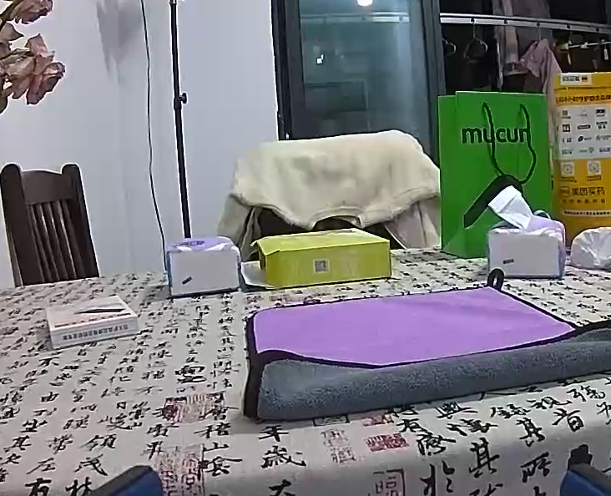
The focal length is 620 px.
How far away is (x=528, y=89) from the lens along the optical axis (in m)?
3.275

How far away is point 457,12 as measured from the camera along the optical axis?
351.3 cm

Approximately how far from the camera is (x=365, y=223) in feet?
5.957

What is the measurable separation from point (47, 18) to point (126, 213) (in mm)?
827

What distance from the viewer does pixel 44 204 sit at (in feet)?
4.291

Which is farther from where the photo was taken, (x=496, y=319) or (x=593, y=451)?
(x=496, y=319)

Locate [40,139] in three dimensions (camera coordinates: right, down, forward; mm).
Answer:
(-637, -269, 1392)

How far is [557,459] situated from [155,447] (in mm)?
243

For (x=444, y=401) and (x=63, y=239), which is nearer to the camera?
(x=444, y=401)

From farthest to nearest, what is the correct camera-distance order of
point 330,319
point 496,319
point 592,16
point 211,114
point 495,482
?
1. point 592,16
2. point 211,114
3. point 330,319
4. point 496,319
5. point 495,482

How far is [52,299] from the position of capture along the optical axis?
0.922 metres

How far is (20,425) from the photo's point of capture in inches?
15.95

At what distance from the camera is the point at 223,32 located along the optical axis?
230.4cm

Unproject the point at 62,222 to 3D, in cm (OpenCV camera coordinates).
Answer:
(-58.7, -7.1, 142.8)

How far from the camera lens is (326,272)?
2.763ft

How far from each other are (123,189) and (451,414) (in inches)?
75.76

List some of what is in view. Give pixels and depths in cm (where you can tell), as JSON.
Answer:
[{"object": "white box", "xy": [92, 321], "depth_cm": 62.5}, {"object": "wooden chair", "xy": [46, 221], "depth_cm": 131.5}, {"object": "towel", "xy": [434, 346]}, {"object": "green box", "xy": [325, 256], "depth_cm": 84.0}, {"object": "table", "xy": [117, 430], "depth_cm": 39.2}]

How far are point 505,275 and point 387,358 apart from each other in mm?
366
